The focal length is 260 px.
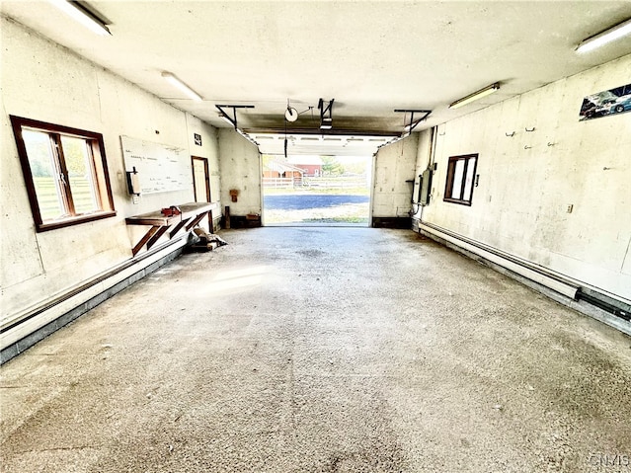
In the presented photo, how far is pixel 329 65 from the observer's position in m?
3.26

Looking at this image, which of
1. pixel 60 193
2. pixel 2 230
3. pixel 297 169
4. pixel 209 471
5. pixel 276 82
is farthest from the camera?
pixel 297 169

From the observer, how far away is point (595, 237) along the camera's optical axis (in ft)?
10.6

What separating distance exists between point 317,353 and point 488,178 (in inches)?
193

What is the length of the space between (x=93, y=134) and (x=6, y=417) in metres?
3.07

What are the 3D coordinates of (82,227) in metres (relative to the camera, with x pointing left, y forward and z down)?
(2.85, 3.16, -0.11)

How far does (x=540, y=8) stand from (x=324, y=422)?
142 inches

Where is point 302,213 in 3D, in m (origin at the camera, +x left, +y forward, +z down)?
(0.55, 11.13, -0.99)

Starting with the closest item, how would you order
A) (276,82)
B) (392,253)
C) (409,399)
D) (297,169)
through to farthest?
(409,399) < (276,82) < (392,253) < (297,169)

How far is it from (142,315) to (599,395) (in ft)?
14.5

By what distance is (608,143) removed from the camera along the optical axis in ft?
10.3

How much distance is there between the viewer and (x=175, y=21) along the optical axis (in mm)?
2353

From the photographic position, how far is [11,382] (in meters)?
2.04

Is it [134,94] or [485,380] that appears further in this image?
[134,94]

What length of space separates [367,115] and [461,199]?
117 inches

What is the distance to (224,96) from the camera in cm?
464

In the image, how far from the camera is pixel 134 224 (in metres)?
3.99

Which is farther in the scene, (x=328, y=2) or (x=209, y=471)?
(x=328, y=2)

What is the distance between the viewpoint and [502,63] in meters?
3.15

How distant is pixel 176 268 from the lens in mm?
4748

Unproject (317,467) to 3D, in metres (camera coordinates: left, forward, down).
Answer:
(-0.01, 1.46, 1.31)

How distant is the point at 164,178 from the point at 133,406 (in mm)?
4201

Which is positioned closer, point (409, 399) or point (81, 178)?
point (409, 399)
